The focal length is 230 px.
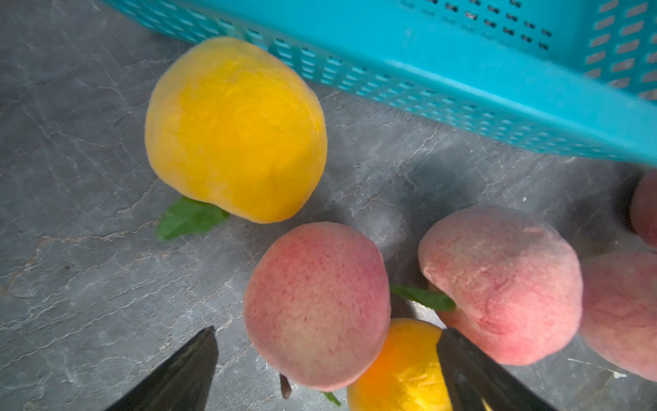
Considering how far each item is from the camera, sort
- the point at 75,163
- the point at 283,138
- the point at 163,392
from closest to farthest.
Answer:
1. the point at 163,392
2. the point at 283,138
3. the point at 75,163

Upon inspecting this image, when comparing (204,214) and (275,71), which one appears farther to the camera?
(204,214)

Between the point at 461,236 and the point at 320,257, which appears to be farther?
the point at 461,236

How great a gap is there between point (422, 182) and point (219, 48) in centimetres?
13.8

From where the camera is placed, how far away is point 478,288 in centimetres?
10.9

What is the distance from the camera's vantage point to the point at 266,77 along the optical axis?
8.5 centimetres

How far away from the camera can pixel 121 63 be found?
0.437 feet

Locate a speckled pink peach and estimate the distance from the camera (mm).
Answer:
(317, 306), 88 mm

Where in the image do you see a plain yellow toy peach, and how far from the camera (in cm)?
(234, 127), 8.0 cm

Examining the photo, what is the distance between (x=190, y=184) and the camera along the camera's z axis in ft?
0.28

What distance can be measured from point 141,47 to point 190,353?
0.16m

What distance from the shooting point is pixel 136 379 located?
148 mm

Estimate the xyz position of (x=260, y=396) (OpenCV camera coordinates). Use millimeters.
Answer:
(-46, 123, 160)

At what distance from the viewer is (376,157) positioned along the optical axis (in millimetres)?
156

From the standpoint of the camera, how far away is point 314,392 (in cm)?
16.5

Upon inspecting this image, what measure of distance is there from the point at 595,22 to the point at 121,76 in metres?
0.30

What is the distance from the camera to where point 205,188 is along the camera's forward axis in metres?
0.09

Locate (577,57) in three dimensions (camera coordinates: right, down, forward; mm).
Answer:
(173, -97, 158)

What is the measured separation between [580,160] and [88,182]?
346 millimetres
